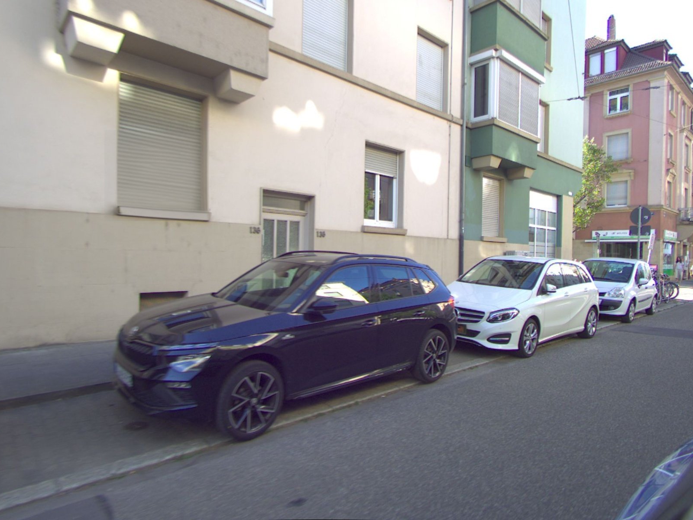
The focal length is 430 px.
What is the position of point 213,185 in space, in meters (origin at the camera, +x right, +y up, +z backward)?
(-2.35, 1.27, -7.49)

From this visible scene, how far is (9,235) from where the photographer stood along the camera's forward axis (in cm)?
544

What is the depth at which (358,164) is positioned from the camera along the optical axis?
993cm

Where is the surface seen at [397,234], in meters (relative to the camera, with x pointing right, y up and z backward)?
(1.29, 0.63, -10.90)

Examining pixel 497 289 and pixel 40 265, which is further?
pixel 497 289

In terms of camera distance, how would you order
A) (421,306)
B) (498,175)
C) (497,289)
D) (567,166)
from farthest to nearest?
1. (567,166)
2. (498,175)
3. (497,289)
4. (421,306)

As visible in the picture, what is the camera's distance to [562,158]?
17871 millimetres

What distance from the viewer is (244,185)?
789 centimetres

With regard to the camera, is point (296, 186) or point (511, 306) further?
point (296, 186)

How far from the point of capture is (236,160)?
7.79 metres

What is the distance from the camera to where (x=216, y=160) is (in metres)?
7.52

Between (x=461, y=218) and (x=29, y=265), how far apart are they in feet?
35.2

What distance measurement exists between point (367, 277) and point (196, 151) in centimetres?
445

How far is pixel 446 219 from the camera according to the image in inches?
489

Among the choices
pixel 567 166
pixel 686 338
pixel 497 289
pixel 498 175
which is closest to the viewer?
pixel 497 289

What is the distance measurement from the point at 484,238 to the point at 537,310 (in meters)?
6.97

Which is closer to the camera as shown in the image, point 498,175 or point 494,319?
point 494,319

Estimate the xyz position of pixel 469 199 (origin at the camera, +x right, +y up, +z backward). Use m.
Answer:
(3.70, 1.76, -13.21)

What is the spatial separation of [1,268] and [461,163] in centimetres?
1129

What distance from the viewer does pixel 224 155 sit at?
7.62 metres

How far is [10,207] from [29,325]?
5.01ft

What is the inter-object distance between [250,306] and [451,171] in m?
9.90

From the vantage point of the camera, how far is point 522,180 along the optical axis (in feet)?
50.9
